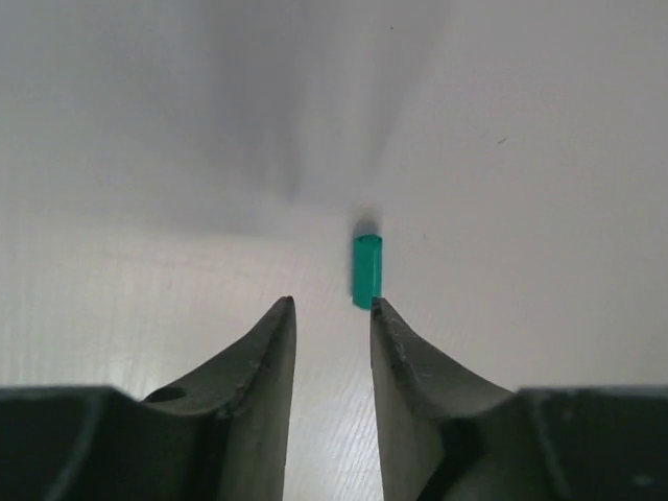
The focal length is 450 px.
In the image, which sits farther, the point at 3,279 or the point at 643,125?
the point at 643,125

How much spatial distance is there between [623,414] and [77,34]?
15.1cm

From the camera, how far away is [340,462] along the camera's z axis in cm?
24.2

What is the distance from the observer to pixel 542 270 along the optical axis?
0.229 m

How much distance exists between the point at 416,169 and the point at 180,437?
5.98 inches

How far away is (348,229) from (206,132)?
66 mm

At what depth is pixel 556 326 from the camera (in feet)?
0.829

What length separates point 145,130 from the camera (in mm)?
142

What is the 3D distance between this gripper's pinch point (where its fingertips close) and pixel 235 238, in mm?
47

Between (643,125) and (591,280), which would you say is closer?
(643,125)

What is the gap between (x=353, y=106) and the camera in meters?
0.161

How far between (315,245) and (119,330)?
0.081m

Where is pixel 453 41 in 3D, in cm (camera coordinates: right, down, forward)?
(4.4, -7.6, 16.2)

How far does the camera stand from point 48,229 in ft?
0.476

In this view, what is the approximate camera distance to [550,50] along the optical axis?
0.177 meters

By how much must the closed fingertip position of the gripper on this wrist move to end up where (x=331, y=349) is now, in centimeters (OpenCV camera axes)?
(-0.1, 2.7, 5.6)

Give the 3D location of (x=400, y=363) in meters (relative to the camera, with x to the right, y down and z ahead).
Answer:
(0.013, 0.023, 0.090)

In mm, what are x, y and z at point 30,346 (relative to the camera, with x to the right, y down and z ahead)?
(-109, 34, 160)

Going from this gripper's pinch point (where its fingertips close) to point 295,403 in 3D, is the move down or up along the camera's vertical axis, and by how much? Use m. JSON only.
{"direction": "down", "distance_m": 0.054}

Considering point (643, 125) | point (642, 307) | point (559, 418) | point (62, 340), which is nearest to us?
point (559, 418)

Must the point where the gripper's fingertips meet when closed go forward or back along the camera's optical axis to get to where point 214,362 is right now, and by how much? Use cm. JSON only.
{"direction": "back", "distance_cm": 5.8}

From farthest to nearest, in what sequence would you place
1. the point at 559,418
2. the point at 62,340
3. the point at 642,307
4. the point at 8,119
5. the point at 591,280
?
the point at 642,307 > the point at 591,280 > the point at 62,340 > the point at 8,119 > the point at 559,418

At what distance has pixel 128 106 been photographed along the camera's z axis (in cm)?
13.8

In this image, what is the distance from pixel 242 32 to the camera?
13.9cm

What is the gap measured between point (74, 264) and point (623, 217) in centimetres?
25.4

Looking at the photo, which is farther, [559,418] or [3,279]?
[3,279]
